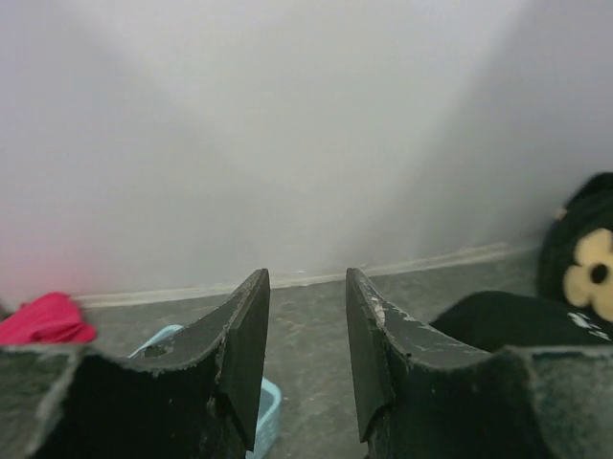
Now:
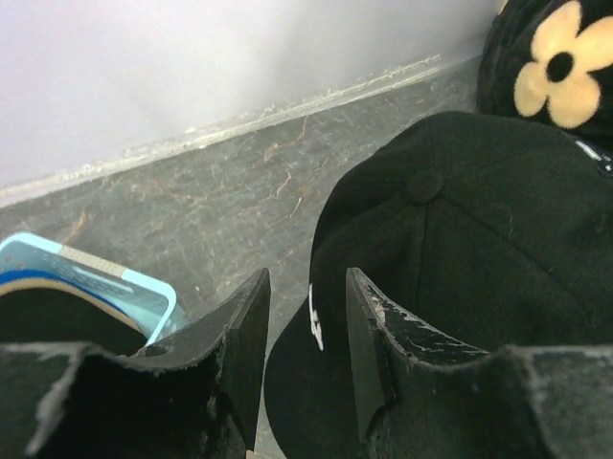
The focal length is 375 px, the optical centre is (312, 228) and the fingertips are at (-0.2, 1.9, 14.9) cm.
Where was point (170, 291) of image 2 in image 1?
[276, 392]
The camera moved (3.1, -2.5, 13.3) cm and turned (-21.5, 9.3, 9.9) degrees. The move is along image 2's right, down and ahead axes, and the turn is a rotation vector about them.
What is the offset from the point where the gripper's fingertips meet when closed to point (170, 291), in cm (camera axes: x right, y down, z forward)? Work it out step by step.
Match in image 1: (276, 392)
Lens distortion: small
With the camera's turn undone = (276, 392) rotated by (21.5, -9.3, -9.9) degrees = (234, 253)
Disparity in x = 234 − 170 = 64 px
Pixels from centre = 234 − 312 = -78 px
Depth = (focal length × move right − pixels from centre × move ahead) ÷ disparity = (375 × 3.1 − (-78) × 13.3) ÷ 64 = (1162.5 − (-1037.4)) ÷ 64 = 2199.9 ÷ 64 = 34.4 cm
Right of the camera = (x − centre x) × depth ÷ focal length = (170 − 312) × 34.4 ÷ 375 = -13.0 cm
Down from the camera = (y − centre y) × depth ÷ focal length = (291 − 228) × 34.4 ÷ 375 = 5.8 cm
From the fingertips = (right, down, depth) − fingertips = (-13.0, 5.8, 34.4) − (-0.2, 1.9, 14.9) = (-12.8, 3.9, 19.5) cm
Between the fingers? no
